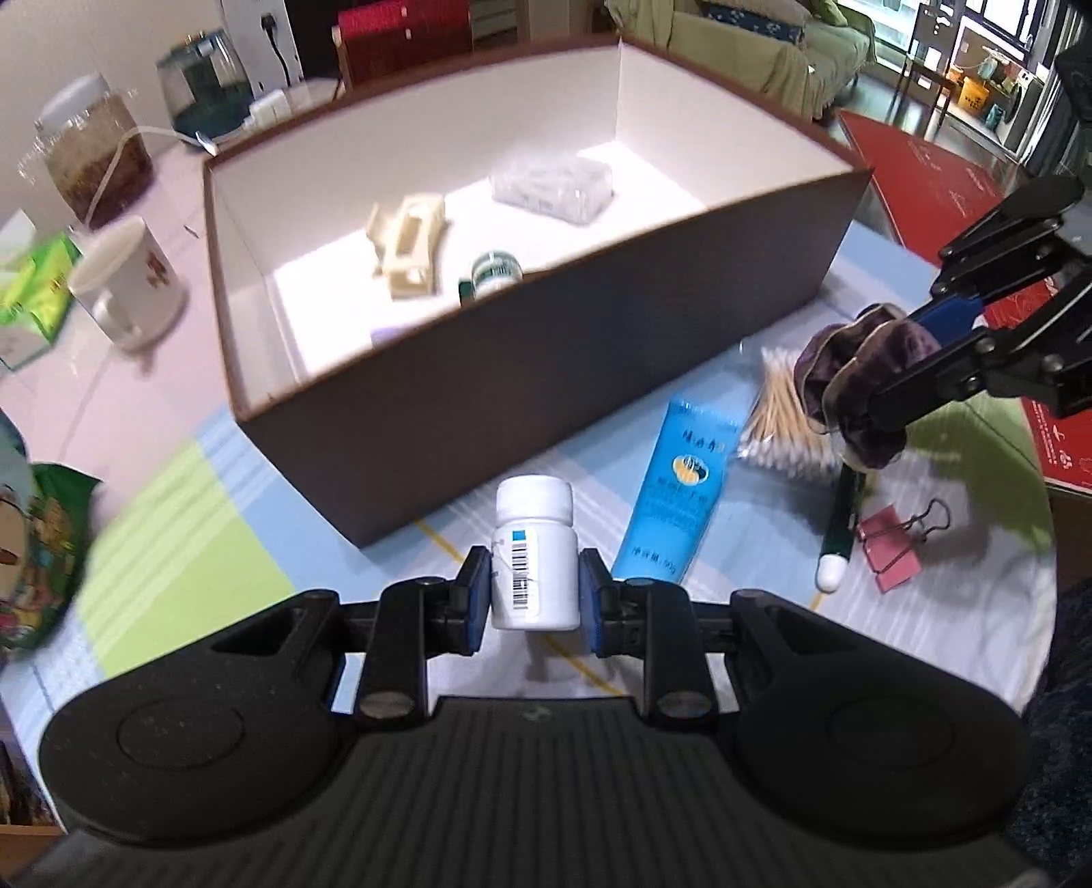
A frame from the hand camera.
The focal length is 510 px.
Q1. Am I right that the white pill bottle is wider than 0.4 inches? True or false?
A1. True

Q2. Which of the white pill bottle or the blue tube is the shorter distance from the camera?
A2. The white pill bottle

Q3. distance the tabletop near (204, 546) and the blue tube near (678, 502)
A rough figure will do. Say it as you would aloud.
A3. Ten inches

Q4. Guess how far the tabletop is from the lens. A rough figure will do. Say it as you would aloud.
A4. Nine inches

